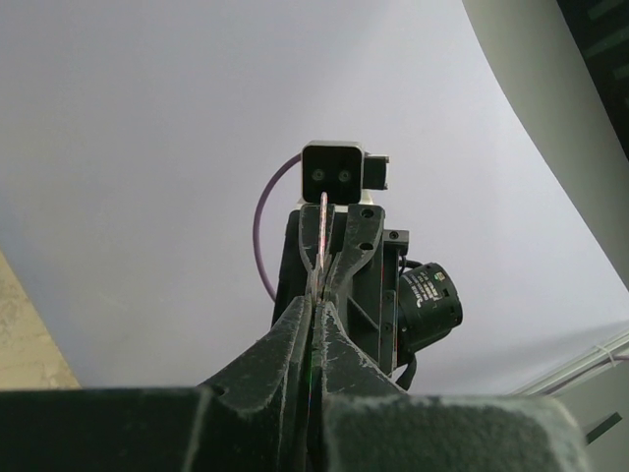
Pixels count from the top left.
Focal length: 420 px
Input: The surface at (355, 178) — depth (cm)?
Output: 28.9 centimetres
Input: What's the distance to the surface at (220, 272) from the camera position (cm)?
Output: 76.3 centimetres
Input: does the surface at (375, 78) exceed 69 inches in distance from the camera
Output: nope
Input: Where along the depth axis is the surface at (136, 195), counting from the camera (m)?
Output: 0.759 metres
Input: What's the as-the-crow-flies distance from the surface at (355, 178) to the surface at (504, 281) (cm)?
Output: 57.0 centimetres
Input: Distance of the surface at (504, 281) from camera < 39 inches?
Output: yep
